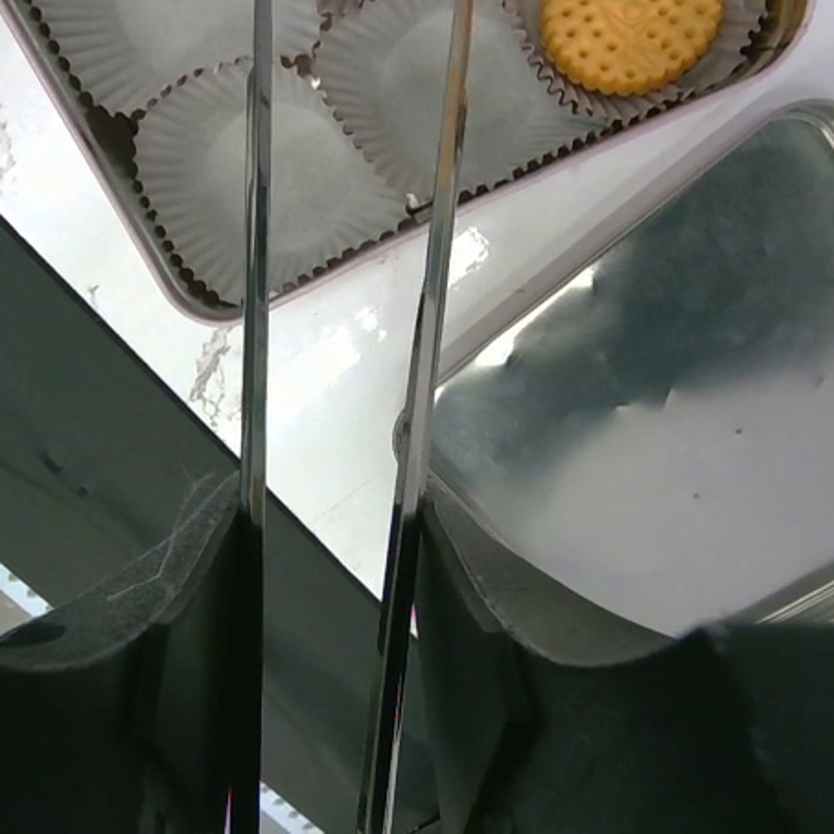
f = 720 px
(1) How much approach distance remains between the fingertips and the round orange cookie seen at (630, 15) in cm? Answer in JSON.
Solution: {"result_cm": 12.7}
(2) Which way is the round orange cookie seen at (630, 15) from the gripper, left or right? Answer in JSON.
Solution: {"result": "right"}
